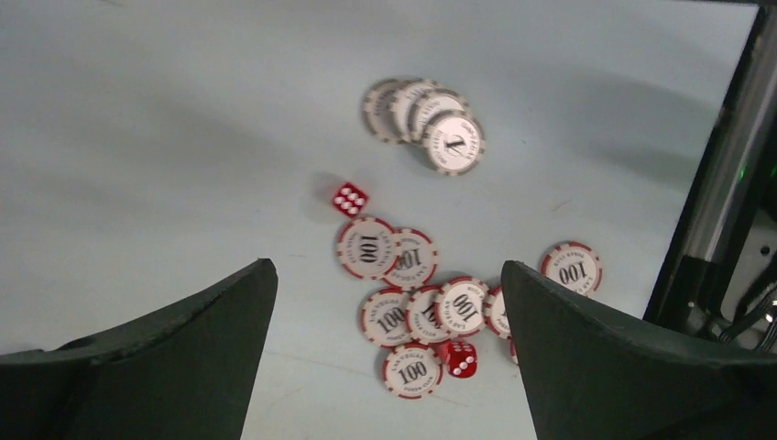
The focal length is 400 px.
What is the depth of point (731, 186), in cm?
25.3
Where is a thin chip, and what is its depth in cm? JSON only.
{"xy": [411, 366], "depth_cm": 25.7}
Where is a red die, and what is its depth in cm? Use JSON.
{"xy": [349, 201], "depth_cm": 23.5}
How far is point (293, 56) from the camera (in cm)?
24.1
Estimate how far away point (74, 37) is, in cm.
23.8
